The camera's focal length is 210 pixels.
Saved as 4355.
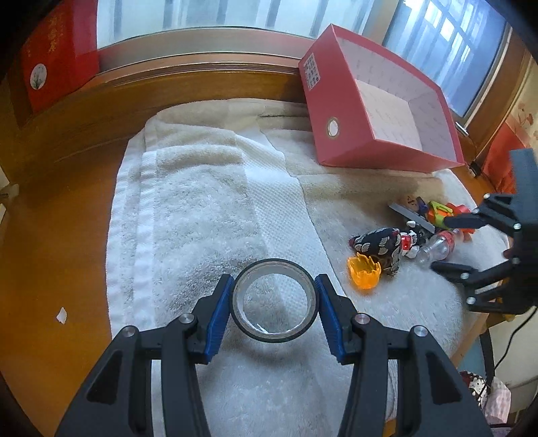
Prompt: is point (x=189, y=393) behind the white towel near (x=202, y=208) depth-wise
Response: No.

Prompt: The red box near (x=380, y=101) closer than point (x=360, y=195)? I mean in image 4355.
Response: No.

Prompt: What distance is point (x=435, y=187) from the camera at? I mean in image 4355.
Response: 27.6 centimeters.

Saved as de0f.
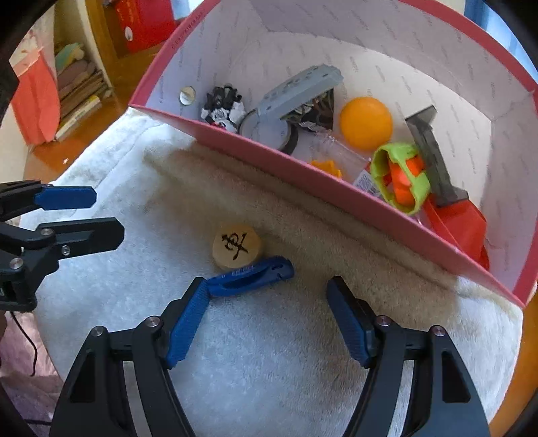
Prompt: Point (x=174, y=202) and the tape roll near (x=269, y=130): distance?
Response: 9.4 centimeters.

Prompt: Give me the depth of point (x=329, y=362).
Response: 9.5 centimeters.

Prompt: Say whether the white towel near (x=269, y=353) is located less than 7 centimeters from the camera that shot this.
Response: No.

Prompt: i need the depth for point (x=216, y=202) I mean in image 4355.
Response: 17.9 centimeters.

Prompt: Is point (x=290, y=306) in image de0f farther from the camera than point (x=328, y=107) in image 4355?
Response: No.

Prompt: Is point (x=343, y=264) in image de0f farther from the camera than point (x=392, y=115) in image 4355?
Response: No.

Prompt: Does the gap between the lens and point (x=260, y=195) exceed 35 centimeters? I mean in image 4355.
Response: No.

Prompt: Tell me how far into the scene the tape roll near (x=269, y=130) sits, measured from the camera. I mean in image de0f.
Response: 14.8 centimeters.

